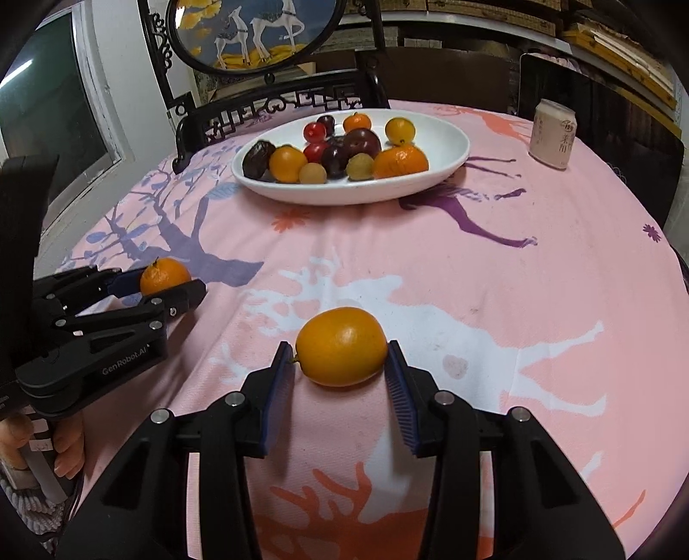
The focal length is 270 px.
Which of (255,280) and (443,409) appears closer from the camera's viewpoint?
(443,409)

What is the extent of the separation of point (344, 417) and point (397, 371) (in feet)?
0.12

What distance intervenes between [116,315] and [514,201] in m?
0.30

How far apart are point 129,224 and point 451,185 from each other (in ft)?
1.36

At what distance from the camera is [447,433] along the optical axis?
61 mm

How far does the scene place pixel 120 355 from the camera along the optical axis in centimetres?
8.0

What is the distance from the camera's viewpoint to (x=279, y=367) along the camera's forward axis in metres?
0.10

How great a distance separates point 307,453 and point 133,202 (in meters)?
0.47

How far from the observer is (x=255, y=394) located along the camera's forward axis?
8.1 centimetres

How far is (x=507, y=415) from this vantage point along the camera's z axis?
0.07 metres

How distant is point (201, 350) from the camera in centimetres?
14.3

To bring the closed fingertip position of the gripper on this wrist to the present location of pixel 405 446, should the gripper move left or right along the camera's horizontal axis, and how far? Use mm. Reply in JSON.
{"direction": "right", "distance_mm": 27}

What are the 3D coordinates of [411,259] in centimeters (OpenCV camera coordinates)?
(4.6, -1.4, 17.0)

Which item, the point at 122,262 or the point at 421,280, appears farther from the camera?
the point at 122,262

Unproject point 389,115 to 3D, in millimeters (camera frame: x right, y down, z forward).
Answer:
(68, -233, 317)

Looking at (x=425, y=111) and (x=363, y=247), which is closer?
(x=363, y=247)

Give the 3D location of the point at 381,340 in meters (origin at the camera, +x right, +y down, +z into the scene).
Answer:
(0.017, 0.026, 0.112)

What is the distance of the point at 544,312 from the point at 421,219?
11.4cm

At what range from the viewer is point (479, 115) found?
0.39 metres

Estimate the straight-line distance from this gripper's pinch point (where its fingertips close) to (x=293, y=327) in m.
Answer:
0.03

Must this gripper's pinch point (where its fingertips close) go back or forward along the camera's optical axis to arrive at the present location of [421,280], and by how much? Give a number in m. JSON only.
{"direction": "forward", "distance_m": 0.028}

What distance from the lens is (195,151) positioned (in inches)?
16.40

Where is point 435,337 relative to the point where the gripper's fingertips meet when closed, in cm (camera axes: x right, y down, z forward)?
(4.9, -0.7, 0.3)

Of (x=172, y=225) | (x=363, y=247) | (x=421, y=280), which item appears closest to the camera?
(x=421, y=280)

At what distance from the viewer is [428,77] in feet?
2.55

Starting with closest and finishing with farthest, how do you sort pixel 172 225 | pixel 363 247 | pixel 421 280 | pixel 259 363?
pixel 259 363, pixel 421 280, pixel 363 247, pixel 172 225

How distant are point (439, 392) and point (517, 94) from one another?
45.60 inches
